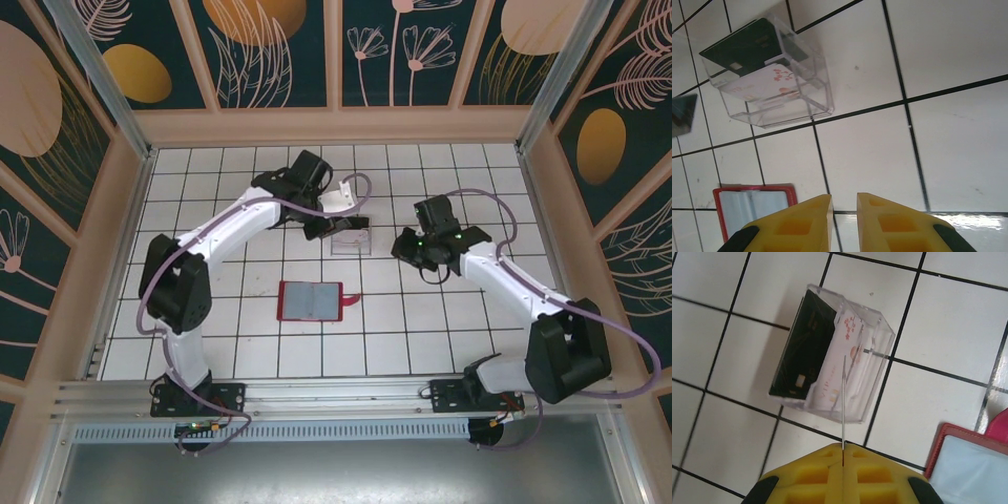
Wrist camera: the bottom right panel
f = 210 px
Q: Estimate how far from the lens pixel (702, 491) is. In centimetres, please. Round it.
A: about 24 cm
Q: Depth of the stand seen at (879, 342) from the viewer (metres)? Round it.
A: about 0.22 m
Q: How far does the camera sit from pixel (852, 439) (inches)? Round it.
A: about 9 in
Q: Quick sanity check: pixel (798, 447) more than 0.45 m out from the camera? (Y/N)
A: N
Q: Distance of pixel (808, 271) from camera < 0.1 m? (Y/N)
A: N
